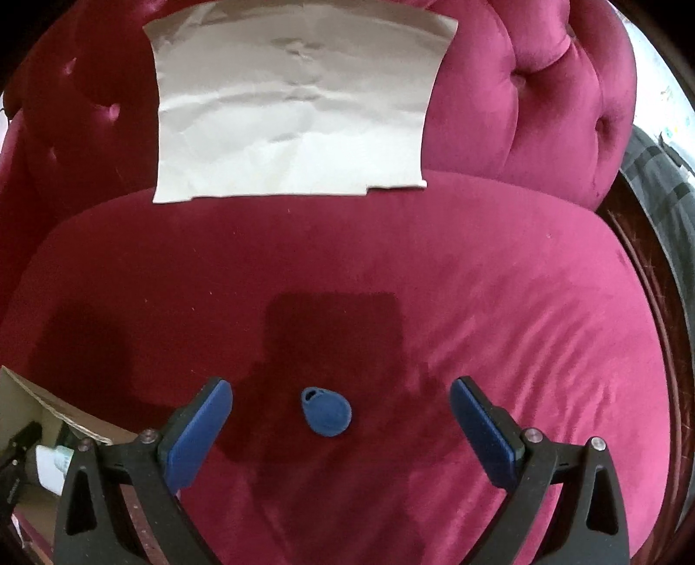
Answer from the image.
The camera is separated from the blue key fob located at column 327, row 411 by 14.9 cm.
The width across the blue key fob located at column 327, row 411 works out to 2.9 cm.
